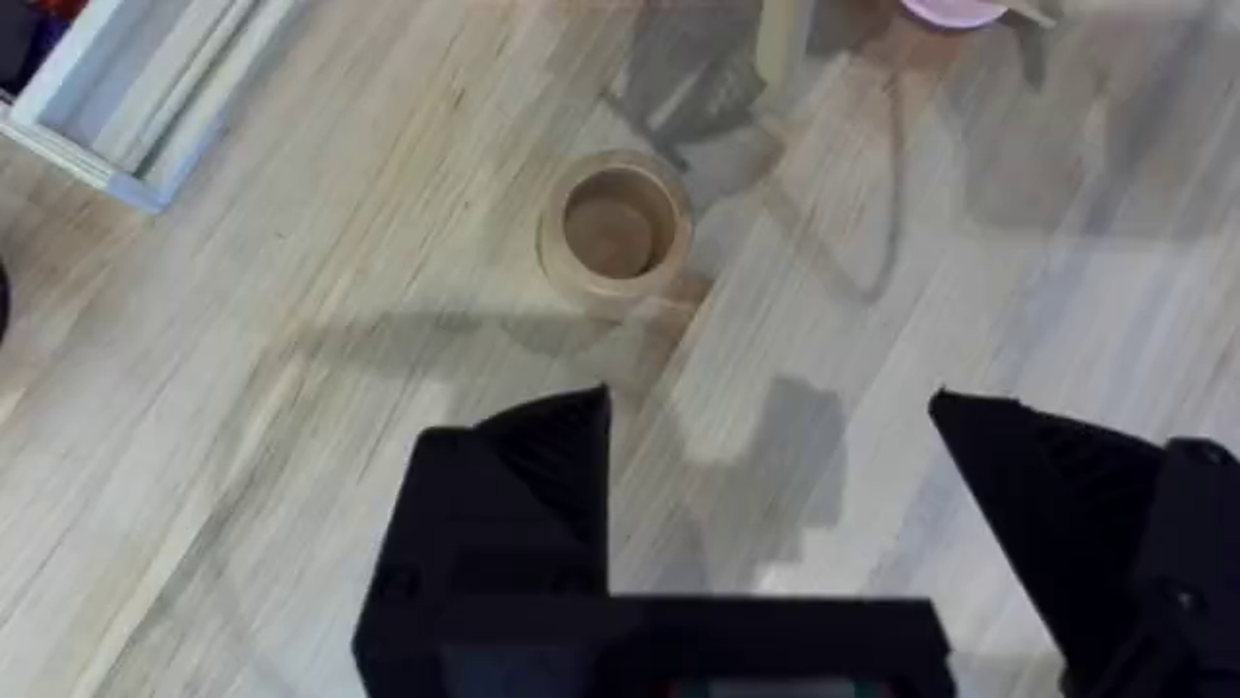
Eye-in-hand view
To grasp the tan-brown wooden cup, what opening width is needed, in millimetres?
About 58 mm.
Checking: how far is the tan-brown wooden cup from my camera right now, in millimetres?
About 321 mm.
